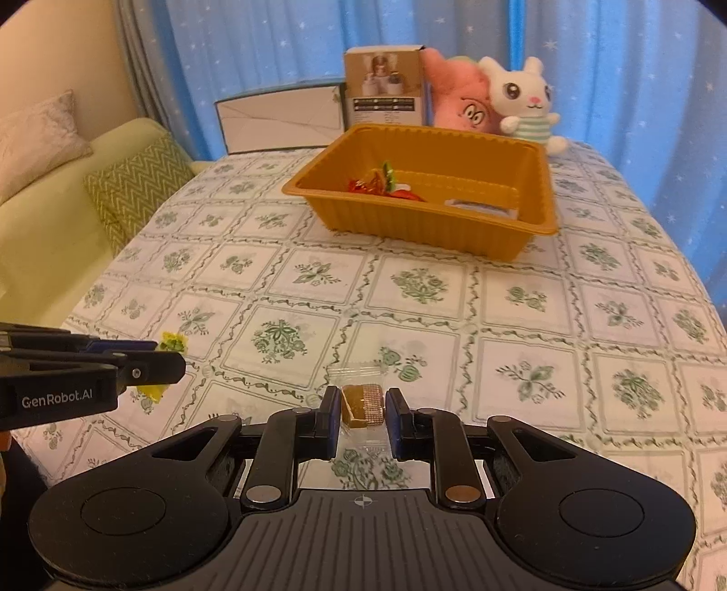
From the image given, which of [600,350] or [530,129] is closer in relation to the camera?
[600,350]

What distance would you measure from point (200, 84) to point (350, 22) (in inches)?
27.66

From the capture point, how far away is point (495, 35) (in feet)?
1.609

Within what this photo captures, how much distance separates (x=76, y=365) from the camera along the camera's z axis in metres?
0.097

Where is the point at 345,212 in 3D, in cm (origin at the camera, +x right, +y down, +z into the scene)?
(-1.8, -10.7, 34.5)

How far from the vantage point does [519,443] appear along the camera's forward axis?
0.078 metres

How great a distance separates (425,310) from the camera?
0.288 m

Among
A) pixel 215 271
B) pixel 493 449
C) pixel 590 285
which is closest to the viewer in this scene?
pixel 493 449

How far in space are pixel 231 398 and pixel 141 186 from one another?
116.4cm

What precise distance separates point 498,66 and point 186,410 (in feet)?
2.105

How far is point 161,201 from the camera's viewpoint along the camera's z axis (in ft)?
3.479

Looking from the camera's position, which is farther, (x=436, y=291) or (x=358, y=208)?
(x=358, y=208)

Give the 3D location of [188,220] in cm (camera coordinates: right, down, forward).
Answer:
(-26.4, -14.3, 45.6)

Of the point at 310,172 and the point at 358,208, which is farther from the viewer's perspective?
the point at 310,172

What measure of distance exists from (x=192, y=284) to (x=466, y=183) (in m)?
0.373

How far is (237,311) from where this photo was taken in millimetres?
313

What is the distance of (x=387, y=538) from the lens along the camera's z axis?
0.046m

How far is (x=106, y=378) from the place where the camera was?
0.347 feet

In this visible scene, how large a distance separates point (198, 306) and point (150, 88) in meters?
1.441

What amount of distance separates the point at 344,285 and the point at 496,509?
0.280 meters

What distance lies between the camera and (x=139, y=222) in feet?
3.325

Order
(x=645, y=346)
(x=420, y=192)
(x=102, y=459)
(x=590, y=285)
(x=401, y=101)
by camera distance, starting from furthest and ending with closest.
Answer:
(x=401, y=101), (x=420, y=192), (x=590, y=285), (x=645, y=346), (x=102, y=459)

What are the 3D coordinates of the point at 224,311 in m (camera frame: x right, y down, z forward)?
(-0.135, -0.003, 0.314)
